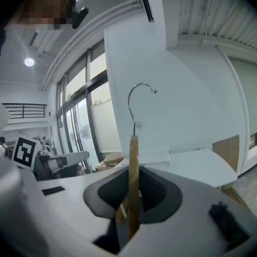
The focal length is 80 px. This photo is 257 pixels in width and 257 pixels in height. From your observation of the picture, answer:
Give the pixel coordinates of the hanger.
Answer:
(133, 166)

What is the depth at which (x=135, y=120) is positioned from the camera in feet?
3.864

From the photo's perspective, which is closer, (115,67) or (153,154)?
(153,154)

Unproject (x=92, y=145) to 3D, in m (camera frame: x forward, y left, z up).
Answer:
(2.054, 1.032, -0.491)

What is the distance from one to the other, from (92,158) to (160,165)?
2.242 meters

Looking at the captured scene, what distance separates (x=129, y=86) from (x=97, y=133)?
143.1cm

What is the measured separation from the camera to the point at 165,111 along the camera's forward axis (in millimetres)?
983

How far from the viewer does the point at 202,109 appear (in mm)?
761

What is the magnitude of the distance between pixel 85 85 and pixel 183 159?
281.9 cm

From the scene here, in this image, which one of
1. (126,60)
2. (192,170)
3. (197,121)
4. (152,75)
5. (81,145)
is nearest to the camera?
(192,170)

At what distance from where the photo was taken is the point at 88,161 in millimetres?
2195

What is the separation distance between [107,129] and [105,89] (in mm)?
1042

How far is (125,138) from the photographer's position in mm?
1262

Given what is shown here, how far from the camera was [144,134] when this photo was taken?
3.727ft

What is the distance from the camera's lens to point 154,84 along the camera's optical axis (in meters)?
1.020

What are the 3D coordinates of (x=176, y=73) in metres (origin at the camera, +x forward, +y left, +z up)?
(0.867, -0.708, 0.837)

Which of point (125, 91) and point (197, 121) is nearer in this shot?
point (197, 121)

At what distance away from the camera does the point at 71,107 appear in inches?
95.29
